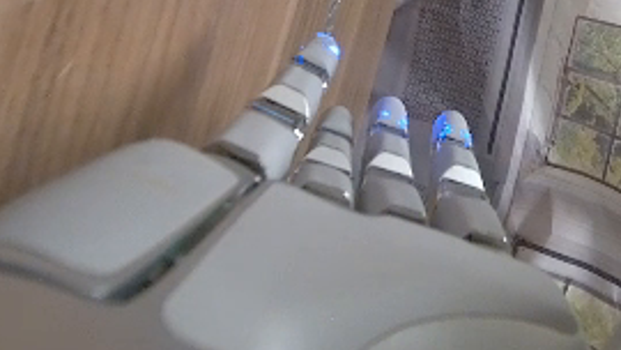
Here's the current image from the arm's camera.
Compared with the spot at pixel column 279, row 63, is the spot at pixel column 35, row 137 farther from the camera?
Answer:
no
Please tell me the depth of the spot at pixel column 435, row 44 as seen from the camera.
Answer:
Estimated at 0.571 meters.
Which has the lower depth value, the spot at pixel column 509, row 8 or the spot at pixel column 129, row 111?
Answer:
Pretty sure it's the spot at pixel column 129, row 111.
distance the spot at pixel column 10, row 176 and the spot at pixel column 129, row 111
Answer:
Around 0.042 meters.
